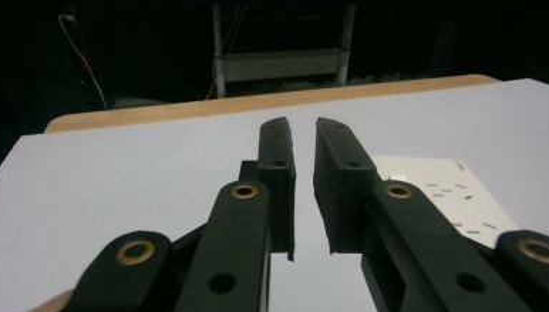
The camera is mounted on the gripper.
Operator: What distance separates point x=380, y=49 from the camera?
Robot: Approx. 242.4 cm
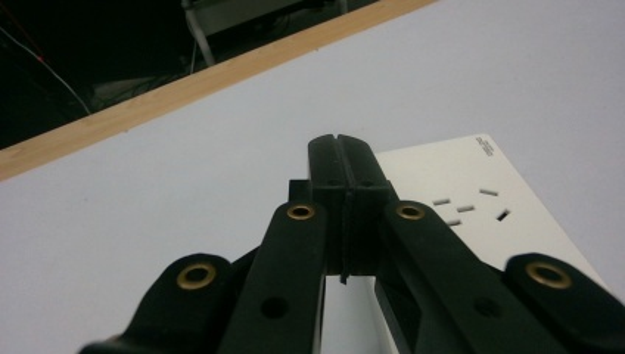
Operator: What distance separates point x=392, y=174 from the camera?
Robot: Approx. 17.6 cm
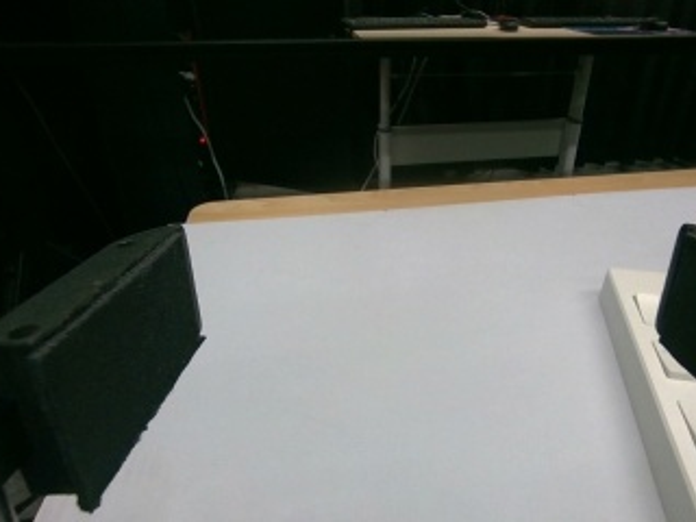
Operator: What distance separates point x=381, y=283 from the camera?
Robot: Approx. 35.4 cm
